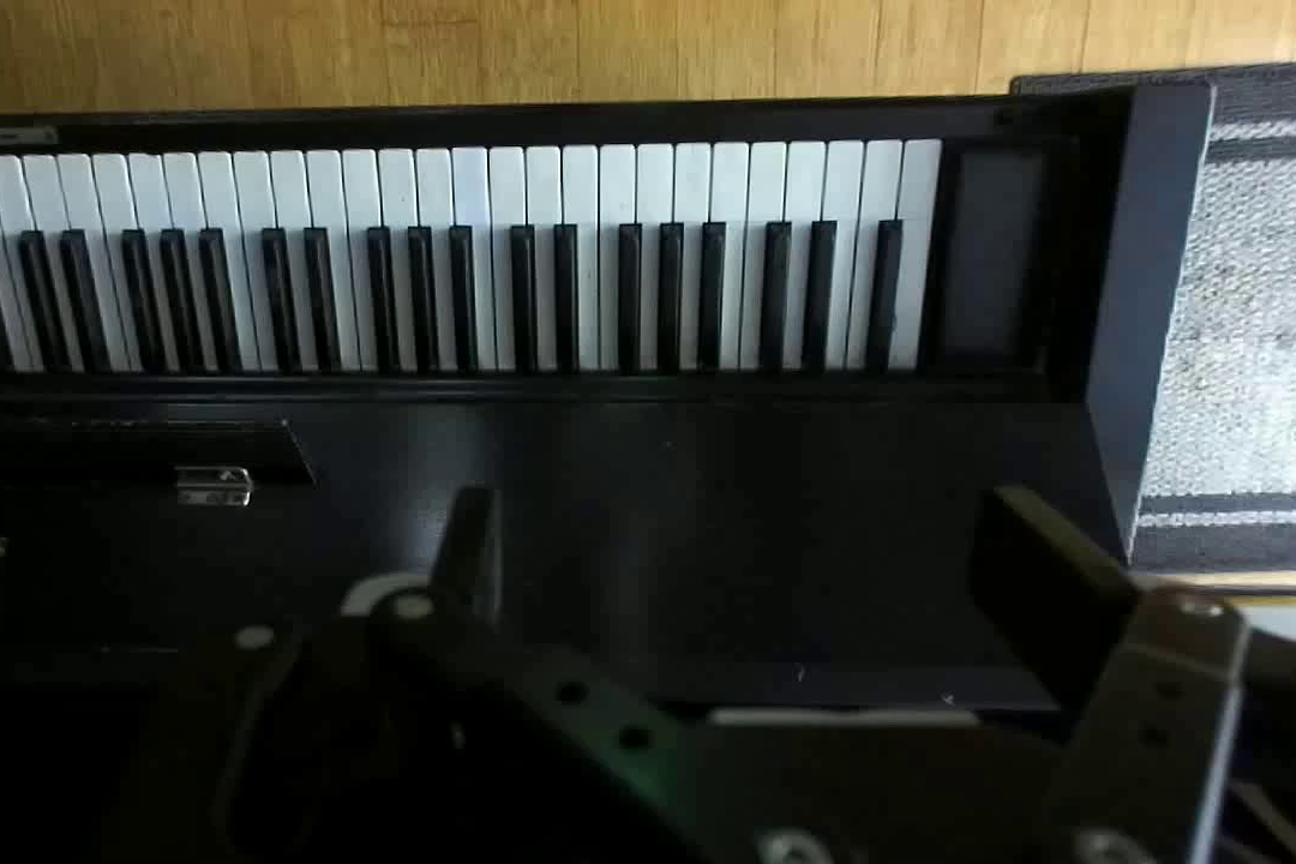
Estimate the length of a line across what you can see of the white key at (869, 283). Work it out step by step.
Real size ≈ 14.3 cm
Endpoints: (861, 367), (884, 140)
Size in pixels = √((884 - 861)² + (367 - 140)²) = 228 px
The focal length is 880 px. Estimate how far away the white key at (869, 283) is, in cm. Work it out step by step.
Distance = focal length · real size / size in pixels = 880 · 14.3 / 228 = 55.2 cm
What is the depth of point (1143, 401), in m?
0.531
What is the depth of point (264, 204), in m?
0.576
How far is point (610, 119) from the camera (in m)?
0.548
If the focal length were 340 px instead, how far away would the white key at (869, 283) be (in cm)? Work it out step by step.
Distance = focal length · real size / size in pixels = 340 · 14.3 / 228 = 21.3 cm
